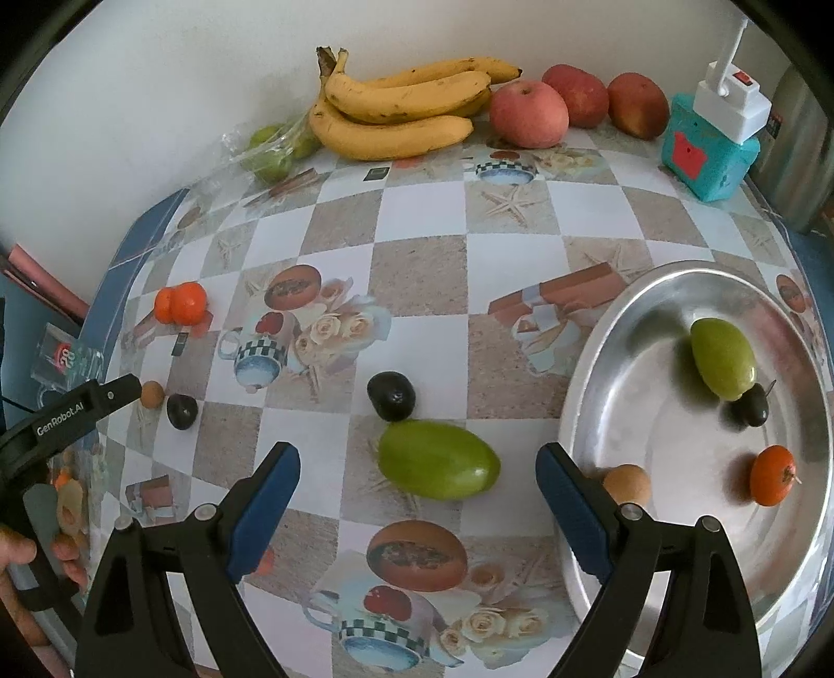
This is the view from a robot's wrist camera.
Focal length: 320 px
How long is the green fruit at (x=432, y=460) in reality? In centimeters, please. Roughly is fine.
6cm

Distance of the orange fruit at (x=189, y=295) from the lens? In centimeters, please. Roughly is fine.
22cm

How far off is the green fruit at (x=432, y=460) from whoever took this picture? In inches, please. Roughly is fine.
5in

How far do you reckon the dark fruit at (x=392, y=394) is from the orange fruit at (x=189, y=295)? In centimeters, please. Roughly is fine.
21cm

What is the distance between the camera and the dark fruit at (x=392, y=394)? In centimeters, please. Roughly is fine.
16cm

